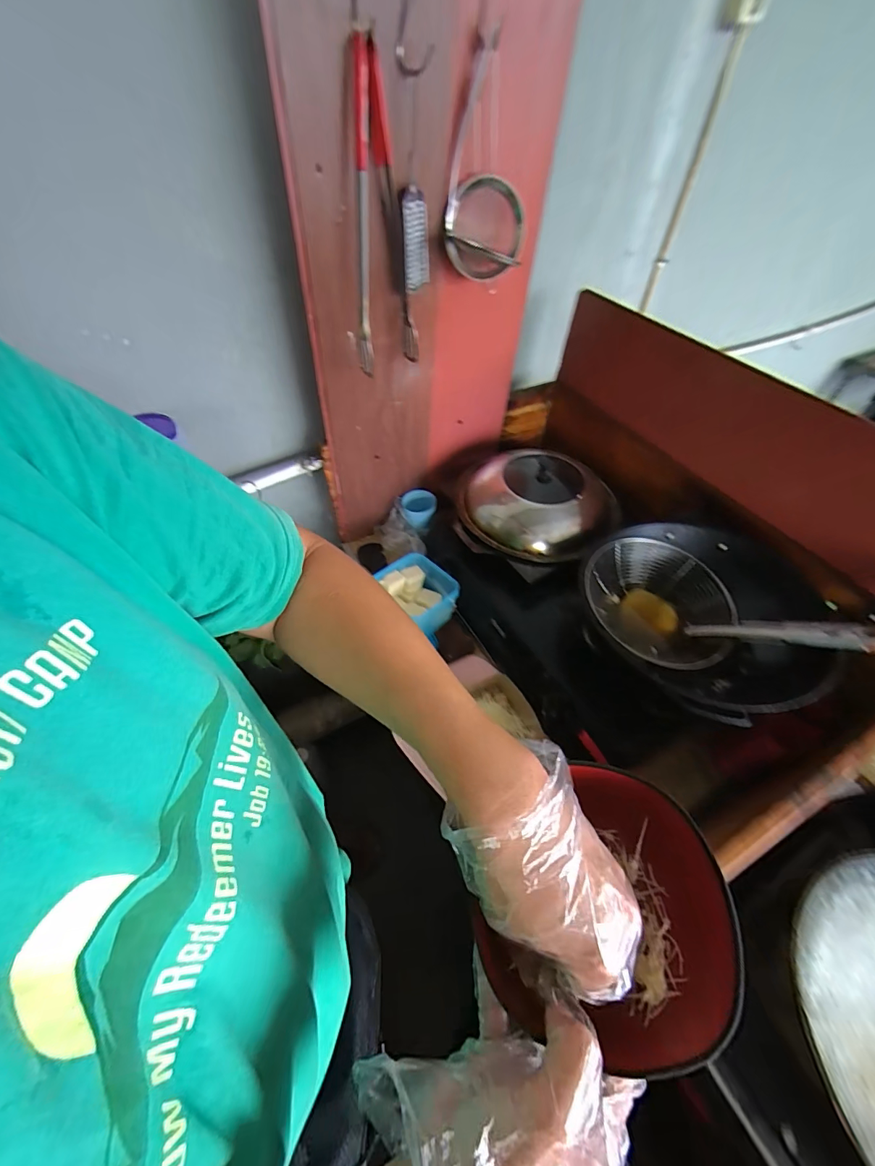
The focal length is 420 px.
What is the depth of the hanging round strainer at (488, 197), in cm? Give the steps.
Edge pixels: (497, 25), (478, 281)
True span ≈ 35.2 cm
Span in pixels = sqrt((497 - 478)^2 + (281 - 25)^2) = 257 px
Depth = focal length * true span / span in pixels = 420 * 35.2 / 257 = 57.5 cm
